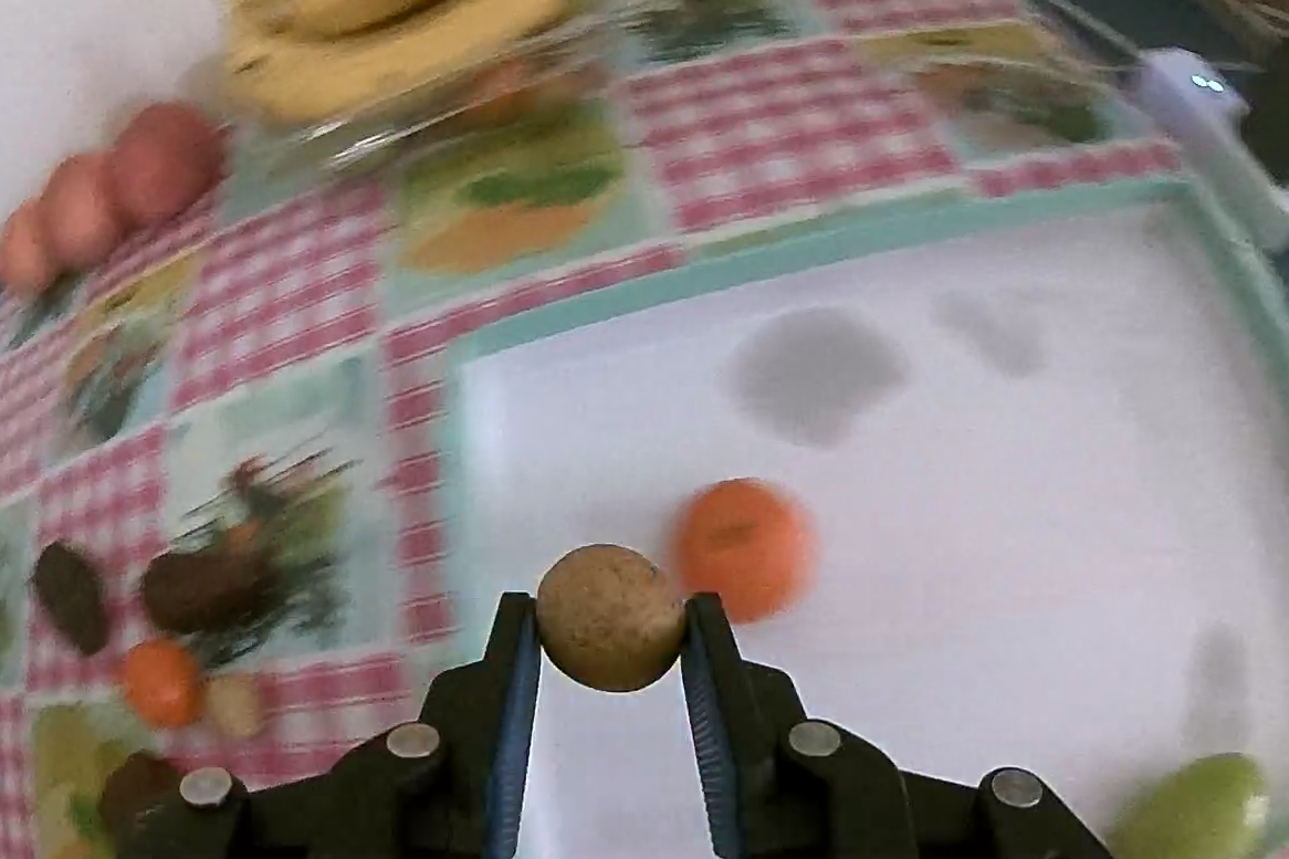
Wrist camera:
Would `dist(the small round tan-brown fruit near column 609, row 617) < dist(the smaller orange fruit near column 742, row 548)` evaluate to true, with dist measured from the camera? yes
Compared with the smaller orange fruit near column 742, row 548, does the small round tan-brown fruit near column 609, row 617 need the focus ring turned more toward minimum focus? yes
